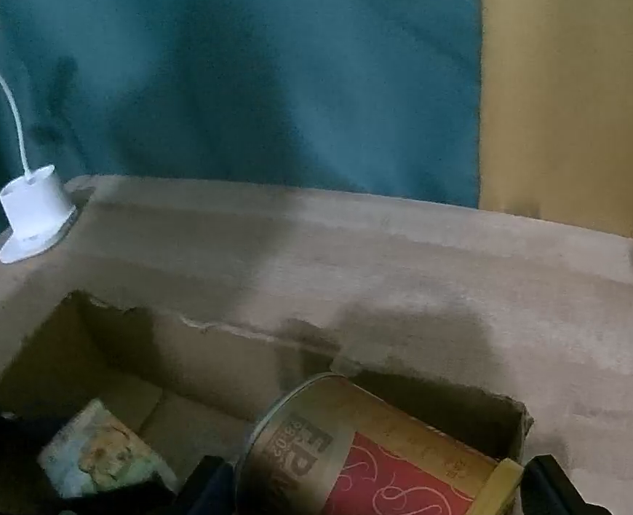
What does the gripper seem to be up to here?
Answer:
Moving a canister into or out of a cardboard box
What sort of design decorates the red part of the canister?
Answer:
Pale, curling swirl lines
How long would a straight line from the pale wooden bench at (x=455, y=269) to the red-and-gold canister at (x=375, y=481) be?
Answer:
I get 25.3 cm.
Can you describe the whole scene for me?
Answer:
An open cardboard box sits on a pale, wood-like surface, with a tan and red canister and a small printed item in or over it. A white object with a white cord stands at the left, and teal and mustard-yellow fabric hangs behind. Dark gripper parts show along the bottom edge.
From the camera, how far is the red-and-gold canister at (x=375, y=481)?
Answer:
Estimated at 9.2 cm.
